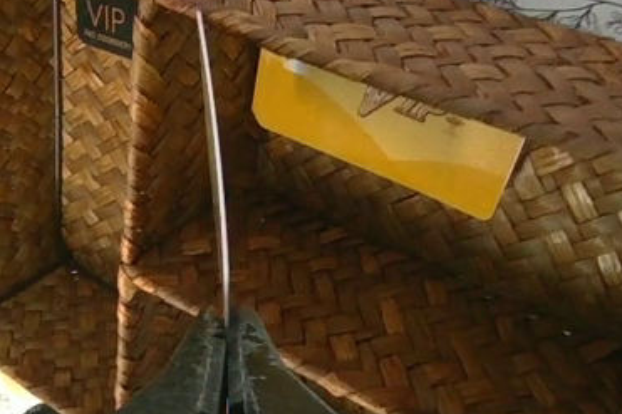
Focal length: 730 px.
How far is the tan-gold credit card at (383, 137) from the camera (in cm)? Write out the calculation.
Physical size ≈ 8.8 cm
Edges: (255, 94), (509, 180)
Size in the image = √((509 − 255)² + (180 − 94)²) = 268 px
Depth = focal length × physical size / size in the image = 730 × 8.8 / 268 = 24.0 cm
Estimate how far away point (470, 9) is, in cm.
20.7
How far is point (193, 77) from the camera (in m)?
0.22
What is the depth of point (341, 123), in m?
0.24
